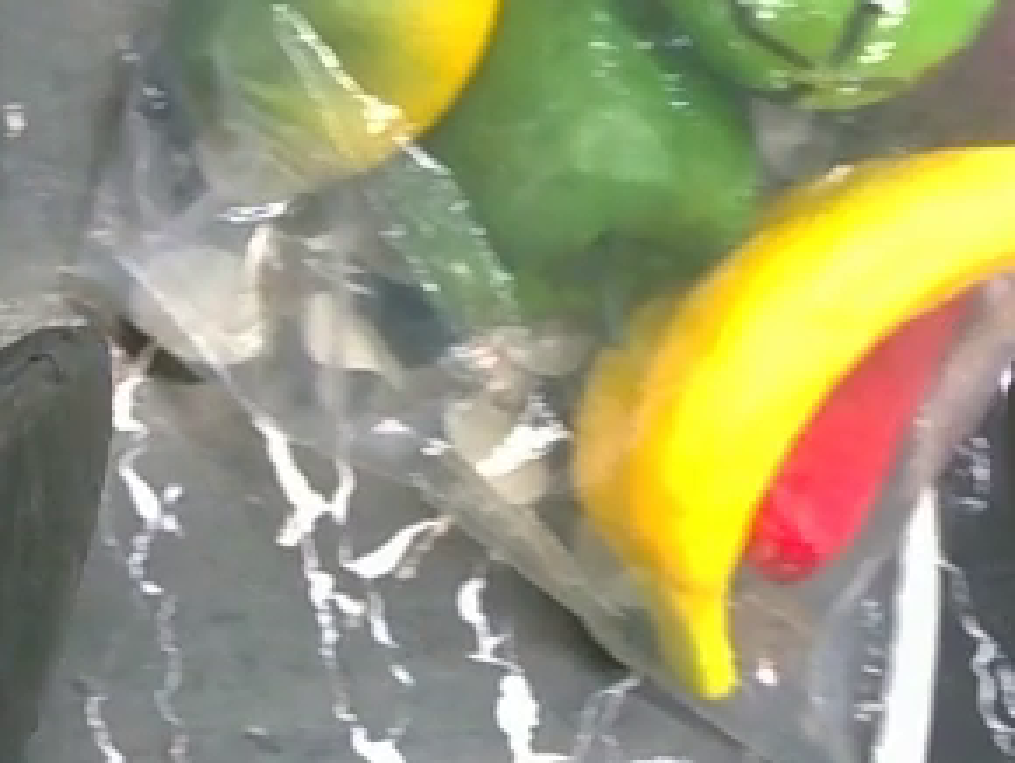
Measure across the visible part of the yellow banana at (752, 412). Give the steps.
True size ≈ 12.2 cm
Edges: (630, 566), (963, 147)
Size in the image = √((963 - 630)² + (566 - 147)²) = 535 px
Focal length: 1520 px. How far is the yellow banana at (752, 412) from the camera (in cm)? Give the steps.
Depth = focal length × true size / size in the image = 1520 × 12.2 / 535 = 34.7 cm
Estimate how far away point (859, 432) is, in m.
0.36
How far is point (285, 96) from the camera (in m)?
0.29
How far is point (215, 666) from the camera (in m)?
0.32
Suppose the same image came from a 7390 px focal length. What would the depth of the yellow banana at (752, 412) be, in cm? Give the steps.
Depth = focal length × true size / size in the image = 7390 × 12.2 / 535 = 168.5 cm
